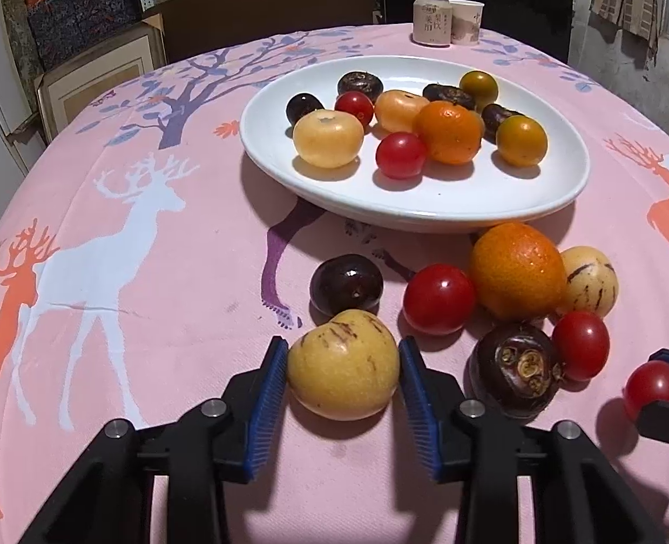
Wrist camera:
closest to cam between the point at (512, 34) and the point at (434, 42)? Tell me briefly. The point at (434, 42) is closer to the camera.
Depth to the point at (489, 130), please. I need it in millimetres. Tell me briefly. Around 222 millimetres.
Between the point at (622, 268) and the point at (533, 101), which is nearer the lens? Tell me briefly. It's the point at (622, 268).
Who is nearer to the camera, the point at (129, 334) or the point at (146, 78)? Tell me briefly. The point at (129, 334) is the nearer one.
